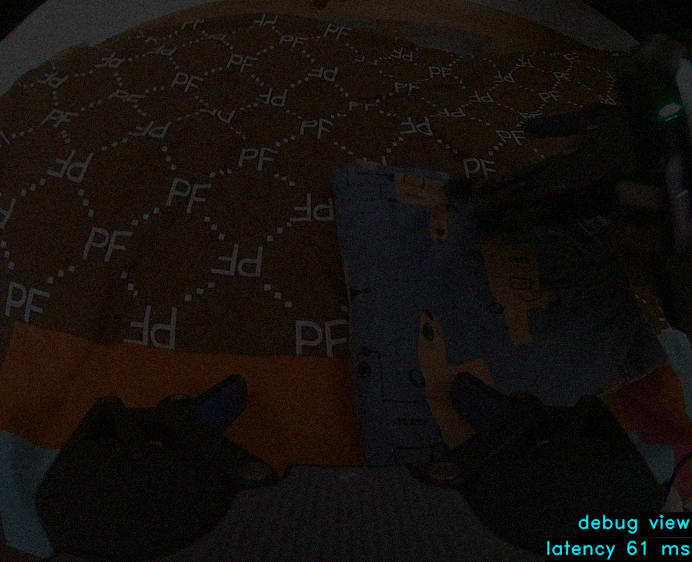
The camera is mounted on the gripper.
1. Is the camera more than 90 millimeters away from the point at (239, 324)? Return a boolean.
true
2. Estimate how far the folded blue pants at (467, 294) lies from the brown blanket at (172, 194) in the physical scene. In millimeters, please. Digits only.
211
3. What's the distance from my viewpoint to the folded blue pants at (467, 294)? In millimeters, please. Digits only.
180
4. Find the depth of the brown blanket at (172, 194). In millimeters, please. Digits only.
199
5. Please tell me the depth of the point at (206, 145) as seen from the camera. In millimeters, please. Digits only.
223
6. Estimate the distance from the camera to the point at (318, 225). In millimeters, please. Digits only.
223
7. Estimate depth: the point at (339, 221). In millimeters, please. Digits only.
198
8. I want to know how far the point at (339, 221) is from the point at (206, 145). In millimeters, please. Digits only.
138
